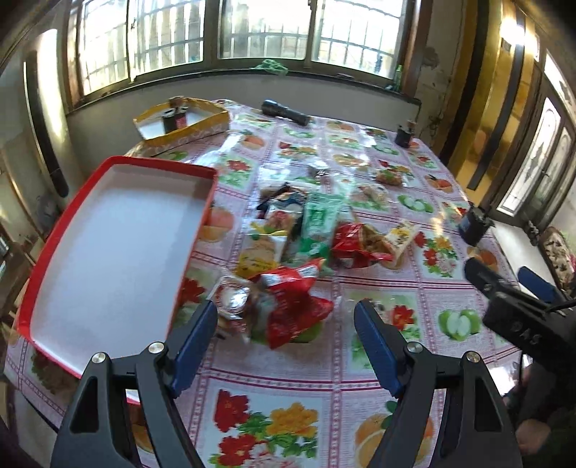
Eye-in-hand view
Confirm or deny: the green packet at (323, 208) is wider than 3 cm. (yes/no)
yes
